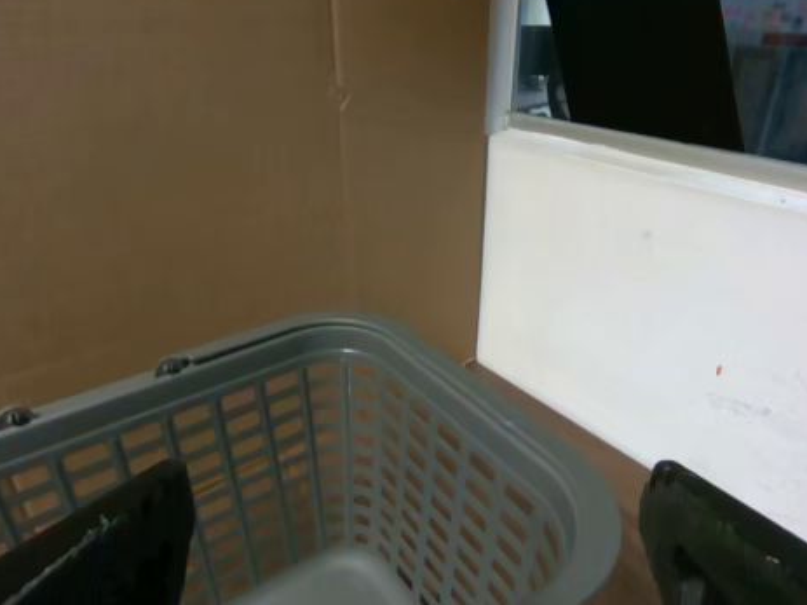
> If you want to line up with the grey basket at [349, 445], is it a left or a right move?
It's left for the grey basket at [349, 445].
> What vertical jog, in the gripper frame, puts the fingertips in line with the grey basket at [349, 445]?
You'd move 26.6 centimetres down.
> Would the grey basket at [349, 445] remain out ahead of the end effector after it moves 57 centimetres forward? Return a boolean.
false
